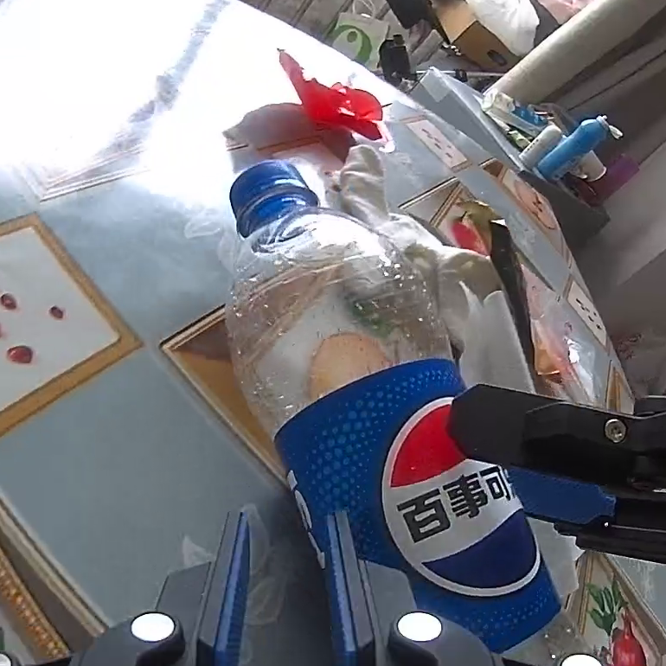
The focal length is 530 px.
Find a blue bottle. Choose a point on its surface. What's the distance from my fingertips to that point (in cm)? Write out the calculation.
Where the fingertips would meet: pixel (291, 536), depth: about 13.1 cm
Blue bottle: pixel (343, 365), depth: about 14.4 cm
Forward = object depth - fingertip depth = 14.4 - 13.1 = 1.3 cm
Right of the fingertips: about 1.4 cm
Down from the fingertips: about -4.4 cm
Distance = sqrt(forward^2 + right^2 + down^2) = sqrt(1.3^2 + 1.4^2 + (-4.4)^2) = 4.8 cm
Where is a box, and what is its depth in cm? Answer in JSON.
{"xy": [459, 21], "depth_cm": 124.2}
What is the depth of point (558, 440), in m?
0.114
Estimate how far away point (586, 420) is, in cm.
11.0
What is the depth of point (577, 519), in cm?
16.6
